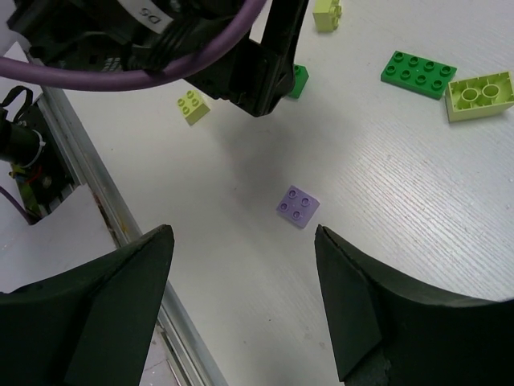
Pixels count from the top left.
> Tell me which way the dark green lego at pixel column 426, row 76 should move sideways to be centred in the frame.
left
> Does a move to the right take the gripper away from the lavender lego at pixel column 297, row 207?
Nope
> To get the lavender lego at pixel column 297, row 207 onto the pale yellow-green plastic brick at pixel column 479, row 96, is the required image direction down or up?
up
